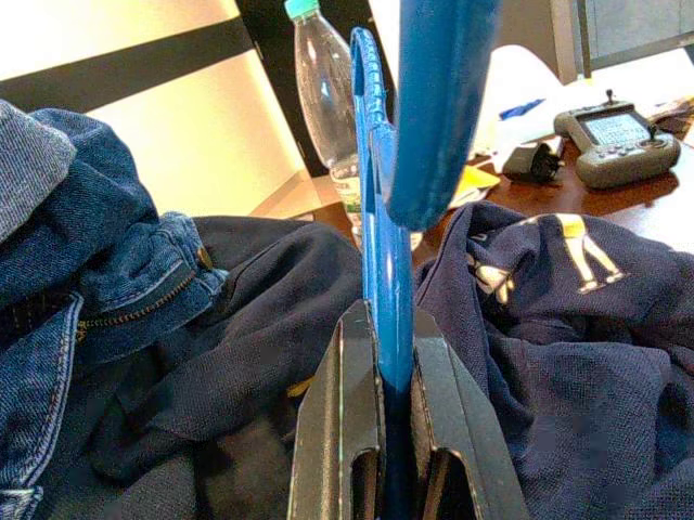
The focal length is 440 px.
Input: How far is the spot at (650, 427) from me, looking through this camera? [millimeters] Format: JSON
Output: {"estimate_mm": 159}
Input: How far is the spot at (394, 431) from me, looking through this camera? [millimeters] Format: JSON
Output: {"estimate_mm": 77}
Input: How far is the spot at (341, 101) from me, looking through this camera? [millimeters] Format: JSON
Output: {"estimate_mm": 401}
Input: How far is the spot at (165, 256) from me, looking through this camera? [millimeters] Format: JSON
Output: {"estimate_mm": 229}
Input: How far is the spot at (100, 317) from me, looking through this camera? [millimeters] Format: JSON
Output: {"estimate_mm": 195}
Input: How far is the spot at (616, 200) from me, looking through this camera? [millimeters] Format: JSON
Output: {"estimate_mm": 403}
